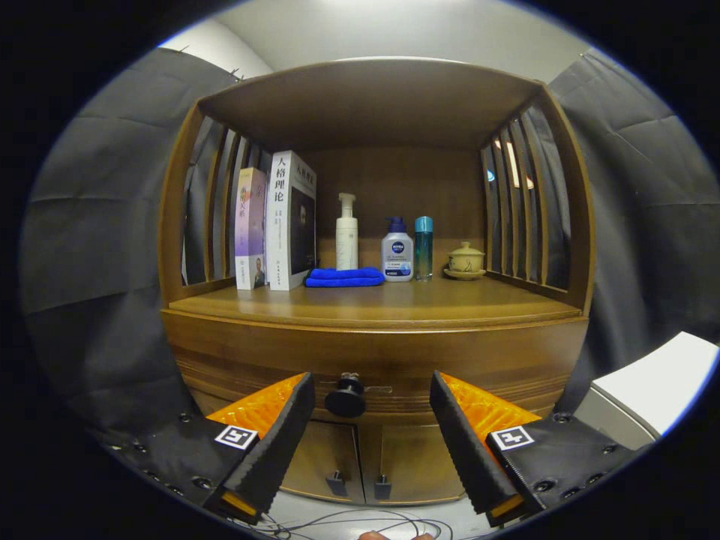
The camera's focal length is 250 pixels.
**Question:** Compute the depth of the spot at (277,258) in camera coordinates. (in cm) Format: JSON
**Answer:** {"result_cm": 37.8}

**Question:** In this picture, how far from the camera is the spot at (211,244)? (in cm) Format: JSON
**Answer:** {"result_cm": 36.9}

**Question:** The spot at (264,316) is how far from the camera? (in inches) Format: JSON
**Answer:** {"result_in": 9.7}

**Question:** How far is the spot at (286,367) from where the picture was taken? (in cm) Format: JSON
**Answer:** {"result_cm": 23.4}

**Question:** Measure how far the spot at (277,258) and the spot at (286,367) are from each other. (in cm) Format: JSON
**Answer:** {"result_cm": 20.7}

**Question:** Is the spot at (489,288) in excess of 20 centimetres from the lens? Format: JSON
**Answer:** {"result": true}

